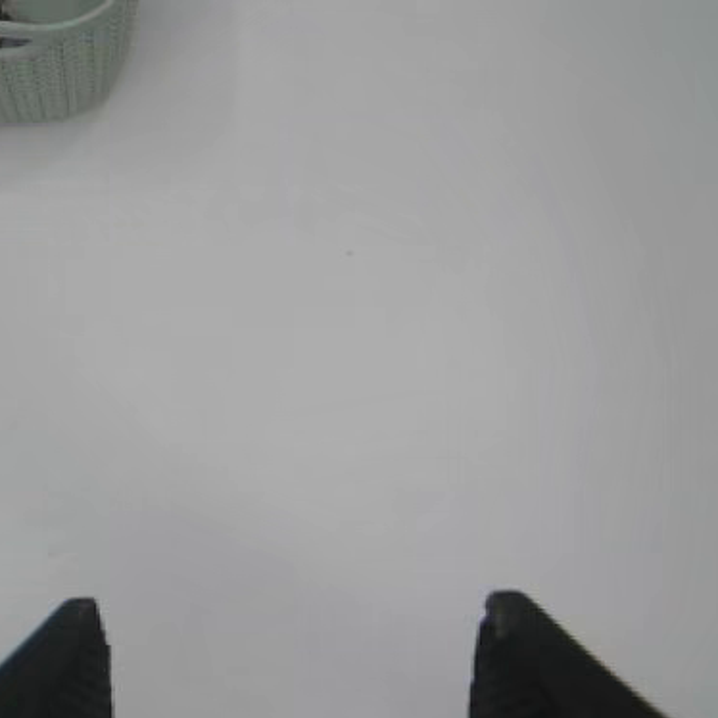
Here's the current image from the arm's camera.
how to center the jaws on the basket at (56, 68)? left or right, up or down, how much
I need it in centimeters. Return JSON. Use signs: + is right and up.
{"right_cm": -8.4, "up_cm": 4.7}

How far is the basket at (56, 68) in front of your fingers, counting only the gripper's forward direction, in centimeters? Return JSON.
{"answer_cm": 29.3}

